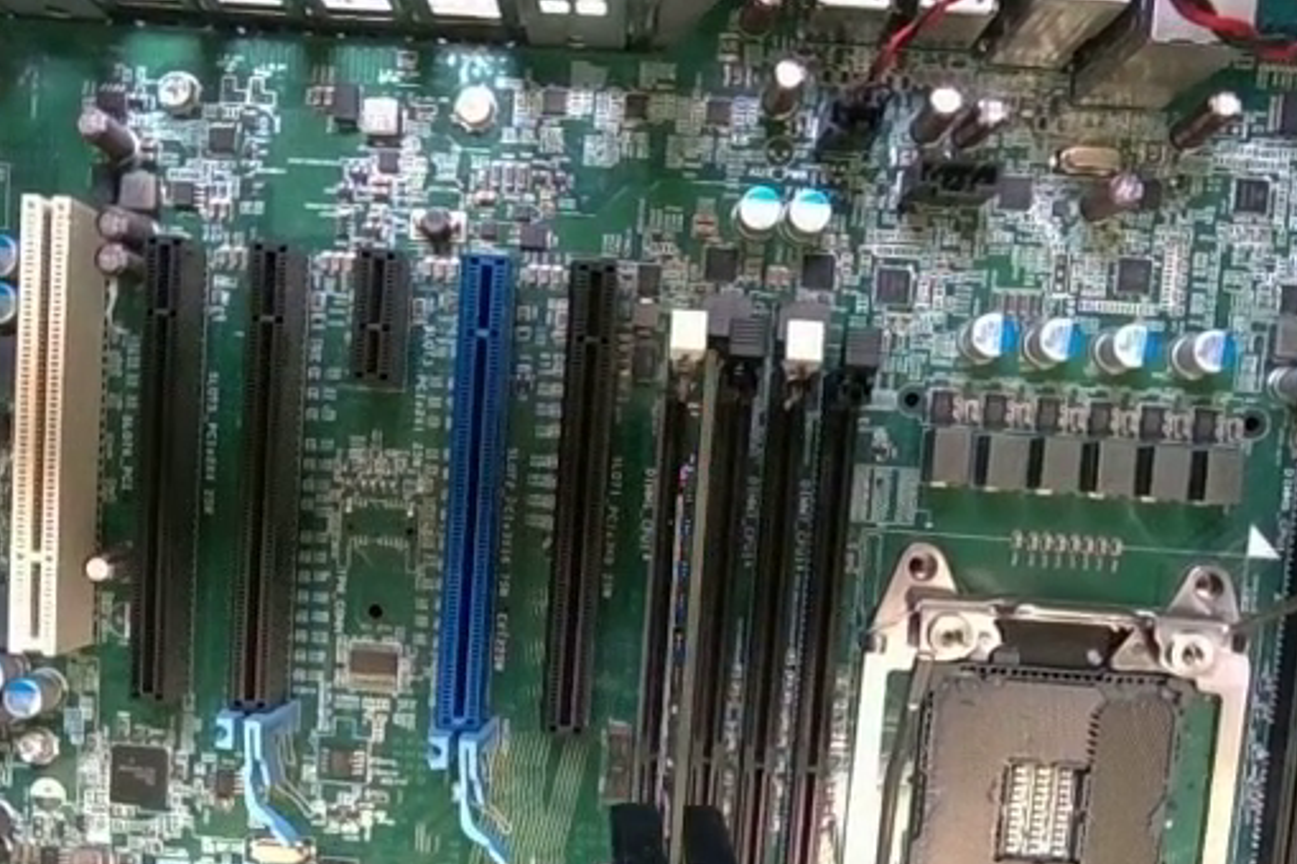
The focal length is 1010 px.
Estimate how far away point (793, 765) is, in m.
0.199
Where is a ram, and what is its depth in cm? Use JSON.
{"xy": [686, 745], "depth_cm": 19.3}
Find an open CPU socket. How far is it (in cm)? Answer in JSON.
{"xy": [1046, 809], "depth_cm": 19.9}
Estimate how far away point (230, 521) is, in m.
0.201
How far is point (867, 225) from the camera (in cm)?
19.4
